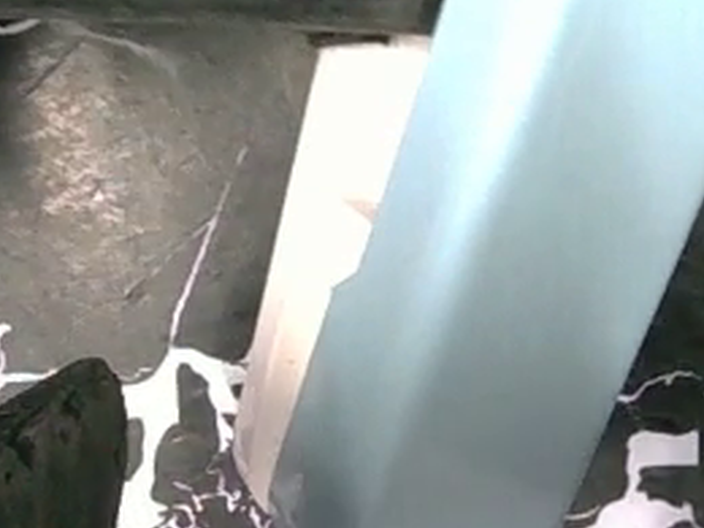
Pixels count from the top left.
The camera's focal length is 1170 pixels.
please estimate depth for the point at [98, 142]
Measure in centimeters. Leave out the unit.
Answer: 16.9
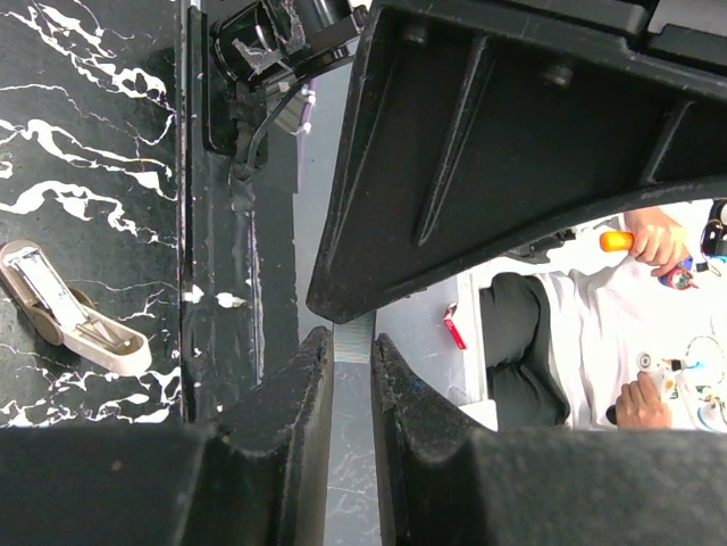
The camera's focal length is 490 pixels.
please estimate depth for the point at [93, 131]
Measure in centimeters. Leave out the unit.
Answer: 34.5
